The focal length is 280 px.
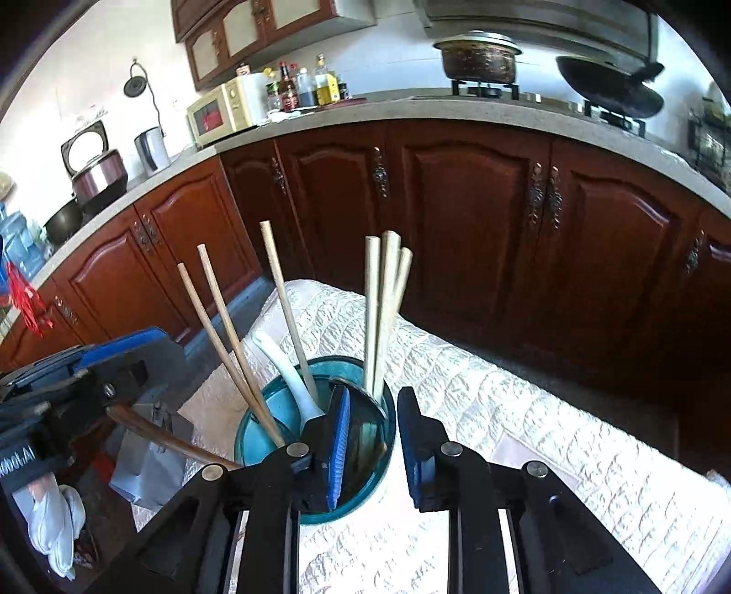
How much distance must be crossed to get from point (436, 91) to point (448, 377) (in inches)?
43.82

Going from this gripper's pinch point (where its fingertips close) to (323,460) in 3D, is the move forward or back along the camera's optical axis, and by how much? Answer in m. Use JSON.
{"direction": "back", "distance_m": 0.052}

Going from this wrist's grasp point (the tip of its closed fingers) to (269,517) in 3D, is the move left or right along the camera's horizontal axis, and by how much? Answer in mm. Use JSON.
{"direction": "left", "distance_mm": 25}

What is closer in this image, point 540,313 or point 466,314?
point 540,313

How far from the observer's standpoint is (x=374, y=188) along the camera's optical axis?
713mm

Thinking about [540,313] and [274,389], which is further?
[540,313]

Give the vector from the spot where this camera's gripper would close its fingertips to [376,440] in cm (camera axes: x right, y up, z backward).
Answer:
(0.4, -3.4, -3.4)

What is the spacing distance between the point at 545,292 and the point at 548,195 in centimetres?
26.3

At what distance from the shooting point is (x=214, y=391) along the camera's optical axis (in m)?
0.349

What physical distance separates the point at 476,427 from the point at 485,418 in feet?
0.040

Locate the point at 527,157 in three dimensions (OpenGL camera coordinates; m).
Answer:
(0.334, 0.351, -0.446)

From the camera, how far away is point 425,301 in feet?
3.013

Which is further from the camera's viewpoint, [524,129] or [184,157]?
[184,157]

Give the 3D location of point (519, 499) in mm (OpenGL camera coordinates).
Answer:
(43, -49, -60)

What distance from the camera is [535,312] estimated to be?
2.267ft

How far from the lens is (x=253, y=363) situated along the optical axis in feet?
1.189

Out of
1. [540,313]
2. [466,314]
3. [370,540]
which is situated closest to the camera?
[370,540]

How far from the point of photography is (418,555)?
19.2cm

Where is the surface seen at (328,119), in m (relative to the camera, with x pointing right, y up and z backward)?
(-0.104, 0.546, -0.598)

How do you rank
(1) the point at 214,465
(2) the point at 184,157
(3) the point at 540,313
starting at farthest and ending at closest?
(2) the point at 184,157 > (3) the point at 540,313 > (1) the point at 214,465

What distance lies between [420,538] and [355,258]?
2.859ft

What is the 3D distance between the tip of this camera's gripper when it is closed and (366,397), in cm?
3.0

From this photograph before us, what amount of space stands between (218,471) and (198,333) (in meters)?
1.333

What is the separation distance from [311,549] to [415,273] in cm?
78.1

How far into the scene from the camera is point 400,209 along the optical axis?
0.723m

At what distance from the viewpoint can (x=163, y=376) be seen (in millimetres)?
96

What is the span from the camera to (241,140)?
31.35 inches
